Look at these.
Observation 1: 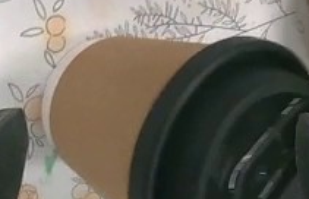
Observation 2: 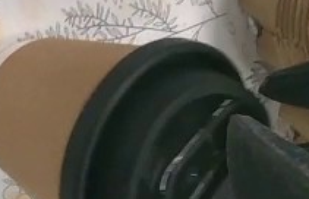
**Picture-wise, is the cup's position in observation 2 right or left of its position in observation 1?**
left

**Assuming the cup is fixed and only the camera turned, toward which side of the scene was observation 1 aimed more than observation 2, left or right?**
left

